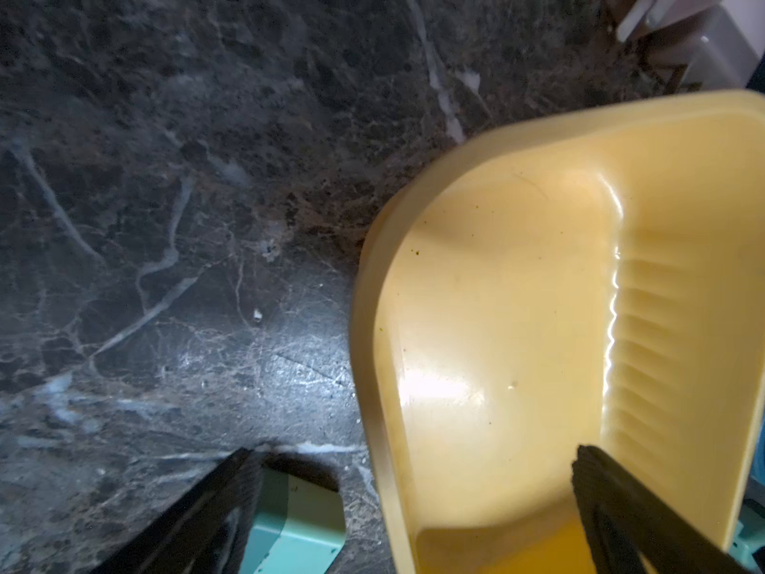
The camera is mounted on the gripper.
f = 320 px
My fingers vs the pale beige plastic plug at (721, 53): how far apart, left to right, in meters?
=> right: 0.129 meters
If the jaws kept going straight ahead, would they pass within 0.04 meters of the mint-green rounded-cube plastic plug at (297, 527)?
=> no
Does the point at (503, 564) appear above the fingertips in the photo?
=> no
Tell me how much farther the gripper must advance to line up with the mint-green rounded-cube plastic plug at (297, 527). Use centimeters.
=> 1.4 centimeters
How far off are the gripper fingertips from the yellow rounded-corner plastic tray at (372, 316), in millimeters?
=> 47 millimeters
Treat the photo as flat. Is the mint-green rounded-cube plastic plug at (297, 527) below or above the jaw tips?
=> below
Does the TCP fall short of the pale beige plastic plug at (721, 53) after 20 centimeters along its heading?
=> no
